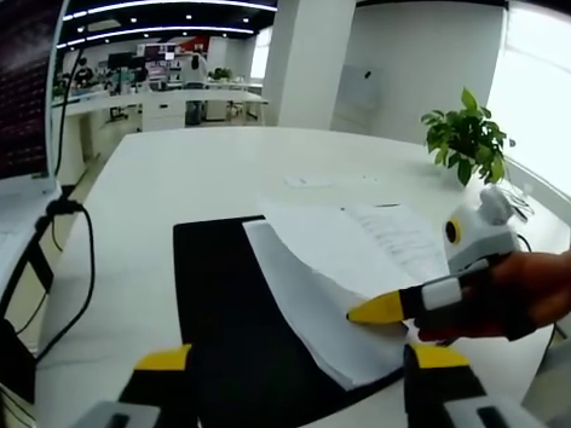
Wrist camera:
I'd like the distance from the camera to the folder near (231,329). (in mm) Approx. 240 mm
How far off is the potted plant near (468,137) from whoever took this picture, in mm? Approx. 747 mm
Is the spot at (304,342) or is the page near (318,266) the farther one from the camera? The page near (318,266)
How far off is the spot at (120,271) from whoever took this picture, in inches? Approx. 11.0 in
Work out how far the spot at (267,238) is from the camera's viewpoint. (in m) Approx. 0.379 m
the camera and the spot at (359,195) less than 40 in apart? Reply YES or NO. YES
